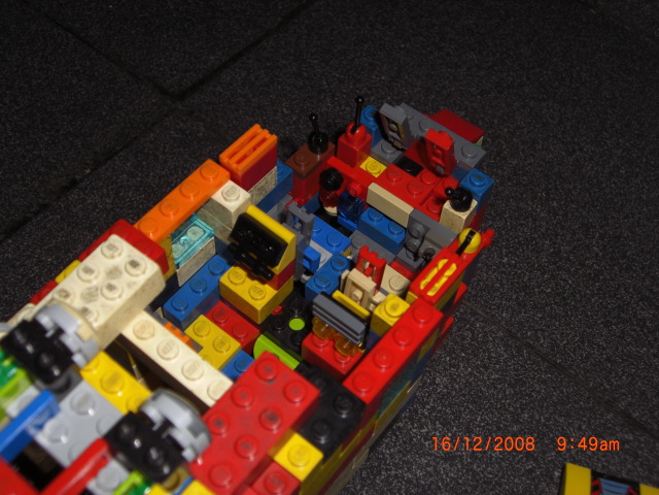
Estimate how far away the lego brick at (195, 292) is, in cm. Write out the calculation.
Endpoints: (170, 321), (229, 265)
Real span ≈ 2.5 cm
Apparent span = √((229 - 170)² + (321 - 265)²) = 81 px
Focal length ≈ 900 px
Distance = focal length · real span / apparent span = 900 · 2.5 / 81 = 27.8 cm
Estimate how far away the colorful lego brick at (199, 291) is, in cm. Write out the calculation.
Endpoints: (170, 321), (228, 263)
Real span ≈ 2.5 cm
Apparent span = √((228 - 170)² + (321 - 263)²) = 82 px
Distance = focal length · real span / apparent span = 900 · 2.5 / 82 = 27.4 cm
